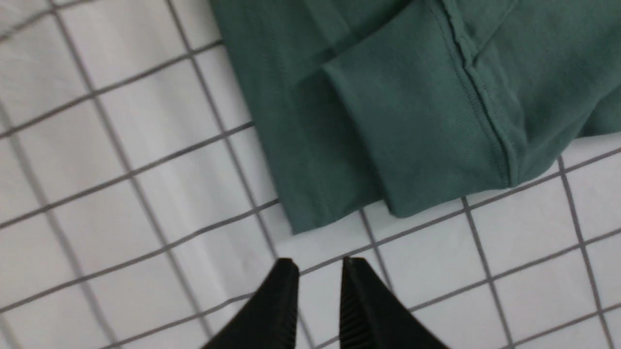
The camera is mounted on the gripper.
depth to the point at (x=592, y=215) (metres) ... 0.22
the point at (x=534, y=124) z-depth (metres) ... 0.21
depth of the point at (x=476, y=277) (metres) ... 0.23
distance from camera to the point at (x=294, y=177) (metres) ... 0.22
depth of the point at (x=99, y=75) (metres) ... 0.21
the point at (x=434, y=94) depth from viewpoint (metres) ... 0.21
